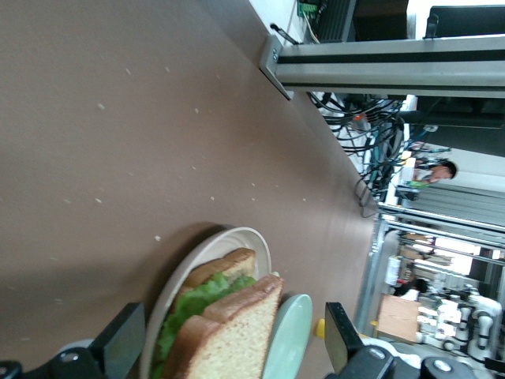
Give the up/down error between the gripper's forward axis and the bread slice near (x=222, y=343), measured in the wrist camera view. Report lengths in centimetres.
down by 5.7 cm

How far from the tips of my gripper is the blue plate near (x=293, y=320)? Report lengths in centimetres.
about 45.0 cm

Does the bread slice near (x=222, y=343) appear on the left or right relative to the tool tip?
left

Would moving the gripper 10 cm in its pointing direction leave it still before the bread slice near (x=222, y=343)?
no

